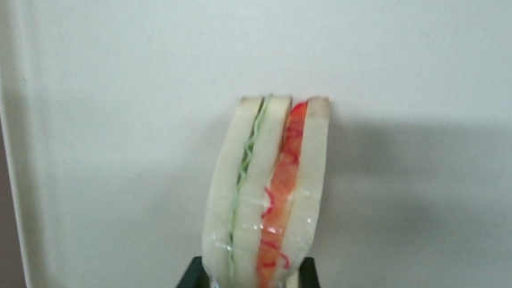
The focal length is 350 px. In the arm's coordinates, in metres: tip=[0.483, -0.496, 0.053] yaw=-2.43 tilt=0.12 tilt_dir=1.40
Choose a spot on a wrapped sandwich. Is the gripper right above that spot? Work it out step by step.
Wrapped sandwich: at (270, 202)
Spot straight below the gripper: (255, 273)
Offset right in the picture ~ 0.008 m
Offset up in the picture ~ 0.039 m
Picture right, in the arm's axes = (cos(yaw), sin(yaw)) = (cos(-2.43), sin(-2.43)) = (-0.757, -0.653)
Picture up, in the arm's axes = (-sin(yaw), cos(yaw)) = (0.653, -0.757)
Move = offset right * picture right + offset up * picture up = 0.008 * (-0.757, -0.653) + 0.039 * (0.653, -0.757) = (0.019, -0.035) m
New position = tip + move = (0.483, -0.496) + (0.019, -0.035) = (0.502, -0.531) m
Distance to move = sqrt(0.019**2 + (-0.035)**2) = 0.040 m
Lined up (within 0.02 m)? 0.040 >= 0.02, so no
